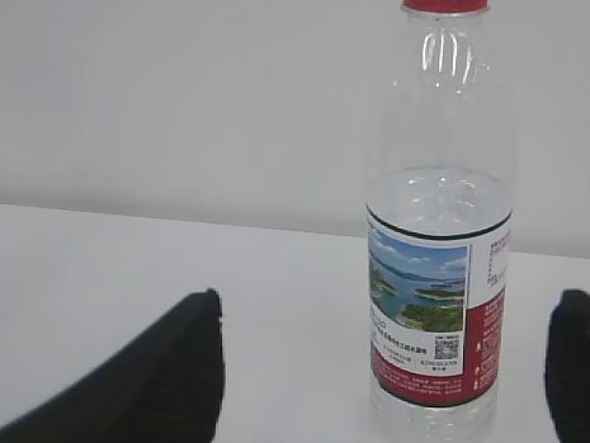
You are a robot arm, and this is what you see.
Is a finger opening of 4 cm wide enough for the red-and-white label at pixel [437, 288]? Return a boolean.
=> false
If the robot picked up the bottle at pixel [439, 159], which way would it have to carry it in the image to reach the red-and-white label at pixel [437, 288], down or up?
=> down
Tell me which way the red-and-white label at pixel [437, 288] should move sideways to be centred in the frame.
=> left
